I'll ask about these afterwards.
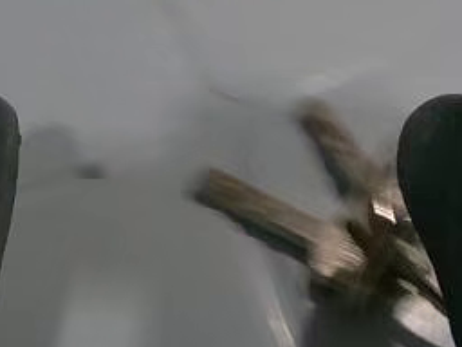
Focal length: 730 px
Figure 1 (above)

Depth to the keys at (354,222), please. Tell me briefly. 12.0 cm.
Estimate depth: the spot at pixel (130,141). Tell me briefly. Maybe 12.8 cm.
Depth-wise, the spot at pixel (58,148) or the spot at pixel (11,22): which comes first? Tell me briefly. That's the spot at pixel (58,148).
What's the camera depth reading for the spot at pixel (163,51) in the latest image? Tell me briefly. 14.4 cm.
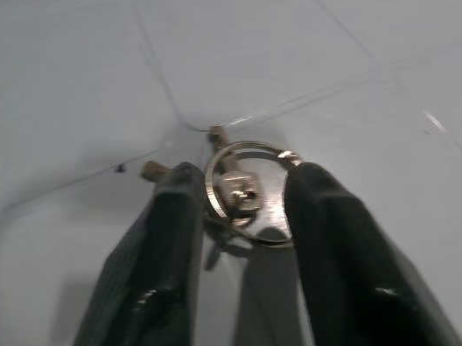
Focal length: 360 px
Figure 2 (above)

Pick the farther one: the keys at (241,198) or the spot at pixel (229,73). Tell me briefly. It's the spot at pixel (229,73).
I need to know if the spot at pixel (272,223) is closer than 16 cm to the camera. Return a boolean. true
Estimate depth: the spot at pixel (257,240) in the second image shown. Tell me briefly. It's roughly 11.0 cm from the lens.
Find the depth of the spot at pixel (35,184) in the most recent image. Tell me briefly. Roughly 11.3 cm.
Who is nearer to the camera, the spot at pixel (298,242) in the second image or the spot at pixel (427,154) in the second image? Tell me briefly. Looks like the spot at pixel (298,242) in the second image.
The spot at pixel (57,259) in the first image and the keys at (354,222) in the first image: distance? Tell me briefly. Close to 4.7 cm.
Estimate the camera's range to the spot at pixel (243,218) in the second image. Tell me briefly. Close to 11.8 cm.
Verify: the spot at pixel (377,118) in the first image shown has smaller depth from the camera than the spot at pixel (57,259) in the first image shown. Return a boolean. false
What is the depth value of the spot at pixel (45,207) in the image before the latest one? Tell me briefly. Close to 11.8 cm.
